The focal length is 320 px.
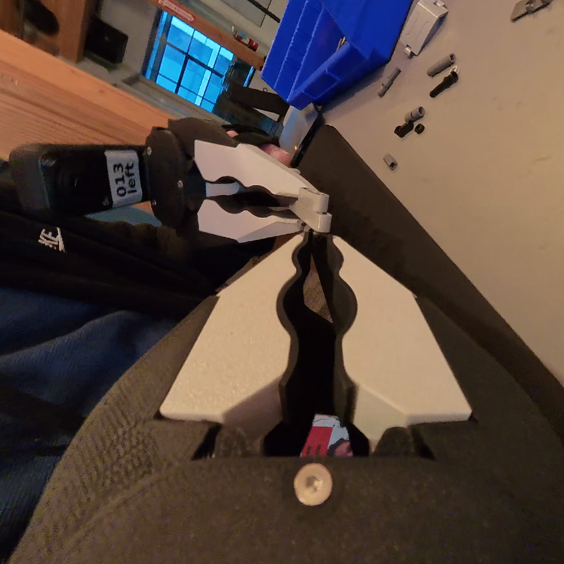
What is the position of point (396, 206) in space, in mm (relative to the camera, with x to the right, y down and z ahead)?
(88, -59, 228)

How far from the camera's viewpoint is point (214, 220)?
0.760ft

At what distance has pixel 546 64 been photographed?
0.513 ft

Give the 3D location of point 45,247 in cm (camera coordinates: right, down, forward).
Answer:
(-20.3, -3.2, 30.1)

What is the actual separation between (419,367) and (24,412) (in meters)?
0.25

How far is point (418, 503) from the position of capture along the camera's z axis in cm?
4.7

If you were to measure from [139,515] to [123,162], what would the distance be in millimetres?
248

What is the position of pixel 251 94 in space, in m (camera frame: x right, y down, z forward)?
(-0.194, -1.307, 2.152)

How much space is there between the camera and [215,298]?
0.10 metres

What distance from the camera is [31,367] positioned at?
0.800 ft

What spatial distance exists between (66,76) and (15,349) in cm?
62.2

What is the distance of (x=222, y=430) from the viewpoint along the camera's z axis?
2.57 inches

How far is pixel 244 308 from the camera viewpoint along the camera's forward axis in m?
0.09

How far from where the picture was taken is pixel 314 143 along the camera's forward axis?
1.382 feet

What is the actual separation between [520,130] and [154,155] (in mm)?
250

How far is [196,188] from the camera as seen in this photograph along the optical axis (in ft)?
0.80
